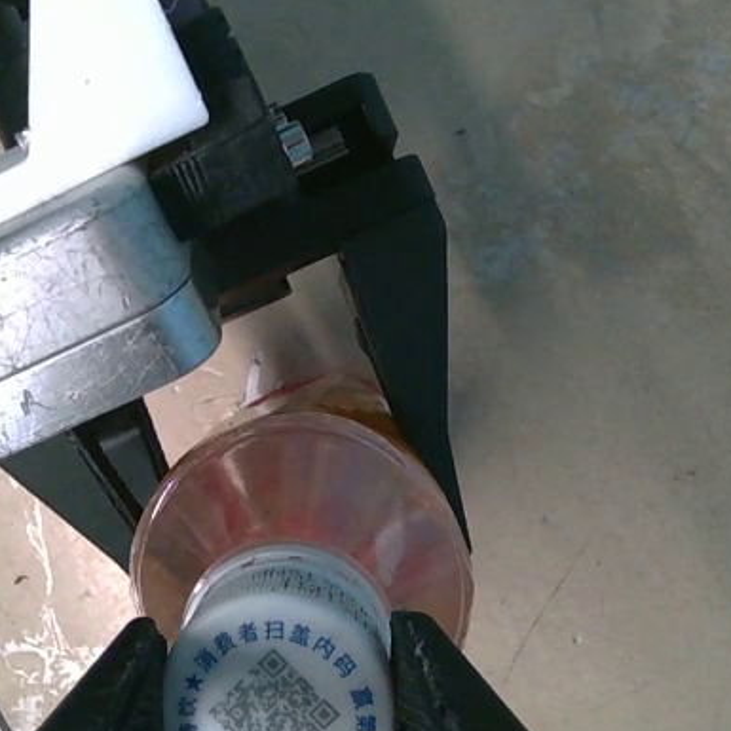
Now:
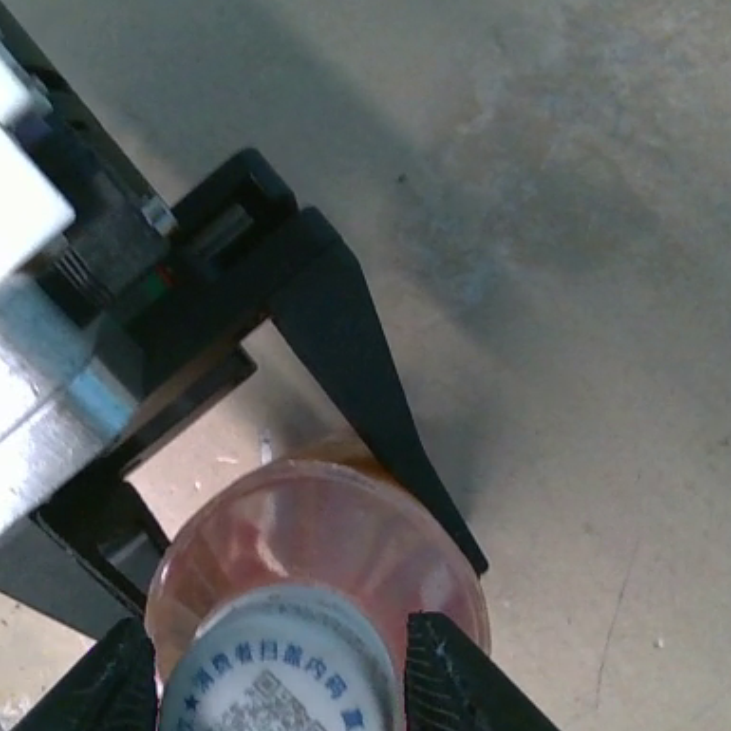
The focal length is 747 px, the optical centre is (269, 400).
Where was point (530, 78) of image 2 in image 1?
[616, 65]
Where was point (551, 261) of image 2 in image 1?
[583, 256]
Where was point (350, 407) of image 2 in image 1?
[393, 363]
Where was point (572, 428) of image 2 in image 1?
[556, 423]
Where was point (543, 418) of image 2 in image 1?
[532, 407]
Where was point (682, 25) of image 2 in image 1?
out of view
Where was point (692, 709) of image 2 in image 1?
[589, 703]
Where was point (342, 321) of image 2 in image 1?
[411, 276]
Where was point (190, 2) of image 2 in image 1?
out of view
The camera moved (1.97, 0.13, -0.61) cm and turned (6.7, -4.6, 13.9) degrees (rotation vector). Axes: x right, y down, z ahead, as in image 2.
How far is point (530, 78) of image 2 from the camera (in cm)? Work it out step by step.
Match in image 1: (616, 65)
Lens distortion: small
Corrected for the turn = (616, 65) rotated by (-6.7, 4.6, -13.9) degrees = (591, 76)
Parallax in x = 591 - 530 = 61 px
Pixels from centre = 591 - 269 = 322 px
Depth = (focal length * move right - pixels from centre * move ahead) / parallax = (747 * 1.97 - 322 * (-0.61)) / 61 = (1471.59 - (-196.42)) / 61 = 1668.01 / 61 = 27.3 cm
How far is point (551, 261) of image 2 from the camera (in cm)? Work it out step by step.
Match in image 1: (583, 256)
Lens distortion: small
Corrected for the turn = (583, 256) rotated by (-6.7, 4.6, -13.9) degrees = (613, 262)
Parallax in x = 613 - 551 = 62 px
Pixels from centre = 613 - 269 = 344 px
Depth = (focal length * move right - pixels from centre * move ahead) / parallax = (747 * 1.97 - 344 * (-0.61)) / 62 = (1471.59 - (-209.84)) / 62 = 1681.43 / 62 = 27.1 cm
